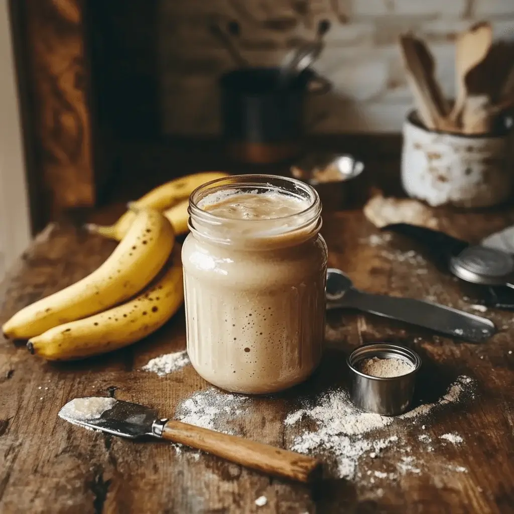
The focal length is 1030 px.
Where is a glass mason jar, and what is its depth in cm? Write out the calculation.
Pixel: (254, 284)
Edge pixels: (254, 174), (254, 392)
Apparent size = 392 - 174 = 218 px
True size ≈ 14.0 cm
Distance = focal length * true size / apparent size = 1030 * 14.0 / 218 = 66.1 cm
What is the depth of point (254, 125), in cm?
105.9
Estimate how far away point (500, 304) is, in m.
0.795
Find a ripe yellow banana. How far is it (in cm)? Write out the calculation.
Pixel: (116, 320)
Edge pixels: (43, 358), (182, 286)
Apparent size = sqrt((182 - 43)^2 + (358 - 286)^2) = 157 px
True size ≈ 11.1 cm
Distance = focal length * true size / apparent size = 1030 * 11.1 / 157 = 72.8 cm
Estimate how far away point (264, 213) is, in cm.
67.5
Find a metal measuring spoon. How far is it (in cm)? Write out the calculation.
Pixel: (406, 309)
Edge pixels: (326, 287), (493, 334)
Apparent size = sqrt((493 - 326)^2 + (334 - 287)^2) = 173 px
True size ≈ 12.9 cm
Distance = focal length * true size / apparent size = 1030 * 12.9 / 173 = 76.8 cm
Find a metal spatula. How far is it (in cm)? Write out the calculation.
Pixel: (194, 438)
Edge pixels: (65, 405), (319, 471)
Apparent size = sqrt((319 - 65)^2 + (471 - 405)^2) = 262 px
True size ≈ 16.2 cm
Distance = focal length * true size / apparent size = 1030 * 16.2 / 262 = 63.7 cm
